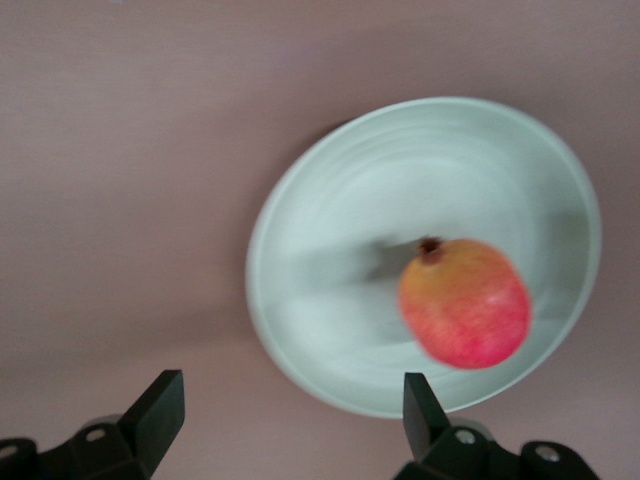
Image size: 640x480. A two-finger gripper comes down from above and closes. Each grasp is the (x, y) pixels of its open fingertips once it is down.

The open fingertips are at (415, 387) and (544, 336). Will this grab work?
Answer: No

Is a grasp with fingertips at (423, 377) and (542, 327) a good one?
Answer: No

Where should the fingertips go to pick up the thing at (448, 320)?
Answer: [[399, 341], [518, 250]]

